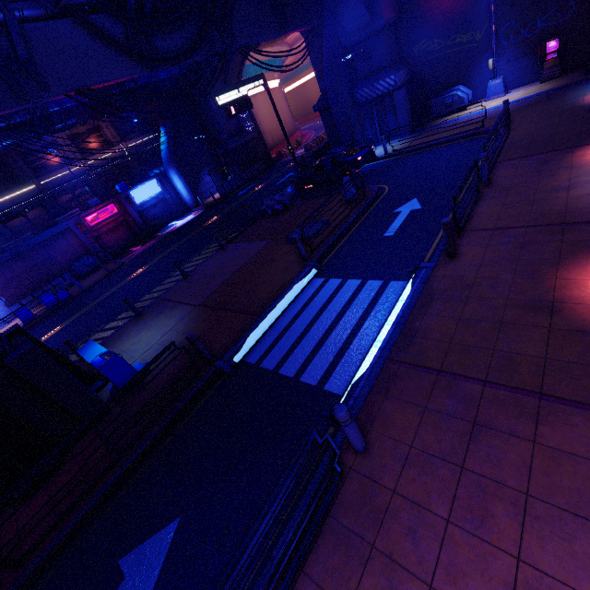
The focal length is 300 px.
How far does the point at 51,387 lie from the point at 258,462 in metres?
5.94

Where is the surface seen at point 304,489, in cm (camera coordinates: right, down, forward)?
(16, 319, 482)

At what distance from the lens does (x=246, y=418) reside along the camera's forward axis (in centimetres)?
651

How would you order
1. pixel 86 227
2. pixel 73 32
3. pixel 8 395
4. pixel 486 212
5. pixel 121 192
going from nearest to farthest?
1. pixel 8 395
2. pixel 486 212
3. pixel 73 32
4. pixel 86 227
5. pixel 121 192

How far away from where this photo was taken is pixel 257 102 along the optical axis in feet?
121

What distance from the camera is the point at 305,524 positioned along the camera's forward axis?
426 cm

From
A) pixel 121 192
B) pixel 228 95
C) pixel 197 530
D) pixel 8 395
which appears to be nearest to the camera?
pixel 197 530

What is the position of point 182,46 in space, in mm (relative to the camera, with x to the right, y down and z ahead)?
(-5258, -11567, 13734)

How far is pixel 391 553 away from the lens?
3637 millimetres

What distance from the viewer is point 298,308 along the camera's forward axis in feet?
30.0

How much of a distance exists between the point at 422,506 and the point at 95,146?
141 ft

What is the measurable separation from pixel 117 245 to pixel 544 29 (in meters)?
36.7

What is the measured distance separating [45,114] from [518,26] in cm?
3119

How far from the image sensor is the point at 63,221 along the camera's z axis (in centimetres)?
2683

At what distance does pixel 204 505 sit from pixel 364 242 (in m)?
8.93

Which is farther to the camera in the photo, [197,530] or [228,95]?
[228,95]

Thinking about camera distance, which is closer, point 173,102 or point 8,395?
point 8,395

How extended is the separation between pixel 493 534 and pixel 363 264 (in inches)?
286

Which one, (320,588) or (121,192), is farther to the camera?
(121,192)

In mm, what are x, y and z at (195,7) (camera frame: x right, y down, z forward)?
(-4732, -13712, 14086)

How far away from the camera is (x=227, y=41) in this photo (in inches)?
606

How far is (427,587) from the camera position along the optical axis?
3.29 metres

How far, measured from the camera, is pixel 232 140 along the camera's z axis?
3344 centimetres
